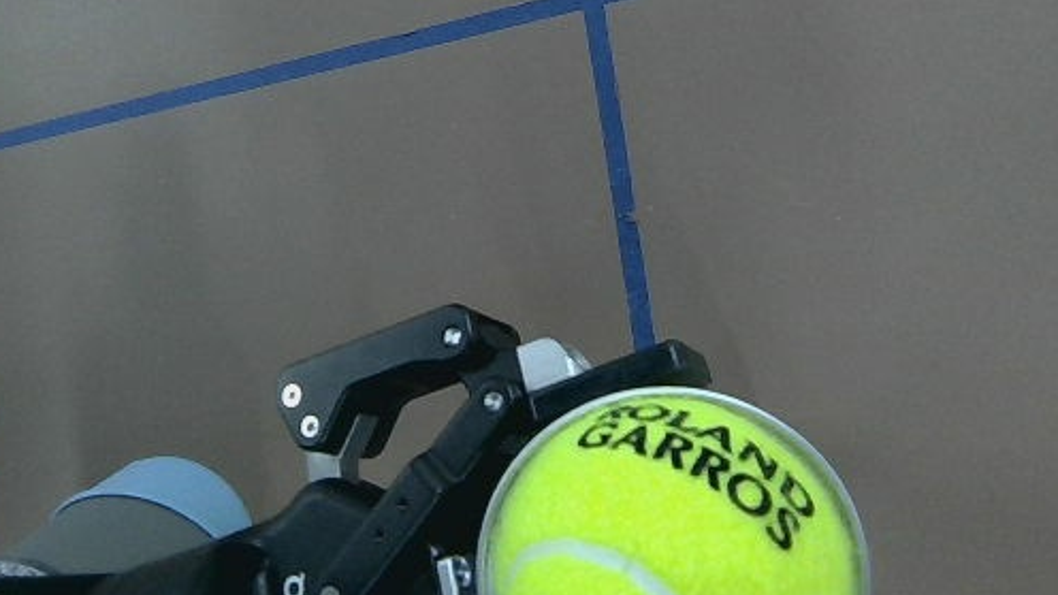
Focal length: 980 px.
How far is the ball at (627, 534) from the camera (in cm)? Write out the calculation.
Real size ≈ 6.8 cm
Edge pixels: (483, 534), (862, 534)
Apparent size = 862 − 483 = 379 px
Depth = focal length × real size / apparent size = 980 × 6.8 / 379 = 17.6 cm
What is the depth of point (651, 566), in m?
0.16
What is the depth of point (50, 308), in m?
0.55
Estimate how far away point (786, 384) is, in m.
0.41
